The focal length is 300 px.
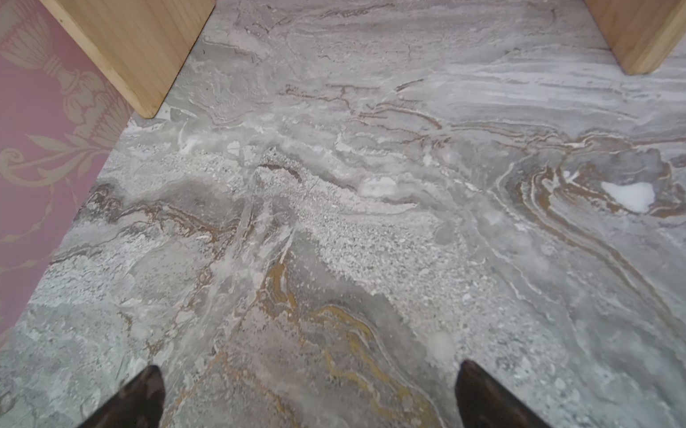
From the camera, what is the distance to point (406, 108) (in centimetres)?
22.9

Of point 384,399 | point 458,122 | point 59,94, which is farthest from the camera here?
point 59,94

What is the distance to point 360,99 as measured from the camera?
24.2 centimetres

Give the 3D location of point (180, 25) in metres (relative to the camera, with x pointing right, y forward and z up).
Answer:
(-0.180, 0.308, 0.196)

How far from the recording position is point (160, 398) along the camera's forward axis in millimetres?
90

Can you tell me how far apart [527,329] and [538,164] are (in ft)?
0.30

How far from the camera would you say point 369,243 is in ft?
0.59

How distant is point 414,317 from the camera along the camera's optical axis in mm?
157

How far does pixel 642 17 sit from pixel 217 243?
0.967 ft

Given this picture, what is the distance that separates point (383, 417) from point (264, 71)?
275 mm

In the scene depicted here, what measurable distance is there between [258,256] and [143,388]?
0.11 meters

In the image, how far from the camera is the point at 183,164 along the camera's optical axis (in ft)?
0.78

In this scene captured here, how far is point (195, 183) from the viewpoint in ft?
0.74

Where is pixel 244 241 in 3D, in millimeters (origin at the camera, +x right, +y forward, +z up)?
(-66, 193, -17)

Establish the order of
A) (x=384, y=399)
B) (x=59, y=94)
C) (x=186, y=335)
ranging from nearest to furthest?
1. (x=384, y=399)
2. (x=186, y=335)
3. (x=59, y=94)

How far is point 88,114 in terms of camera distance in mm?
300

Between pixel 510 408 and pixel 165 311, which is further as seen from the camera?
pixel 165 311

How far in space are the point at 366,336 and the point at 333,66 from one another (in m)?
0.22

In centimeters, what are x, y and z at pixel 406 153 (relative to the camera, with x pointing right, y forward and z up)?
(4.2, 20.9, 3.9)

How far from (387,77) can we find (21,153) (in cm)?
33.1

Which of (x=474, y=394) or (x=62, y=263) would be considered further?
(x=62, y=263)

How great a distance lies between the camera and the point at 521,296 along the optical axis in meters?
0.16
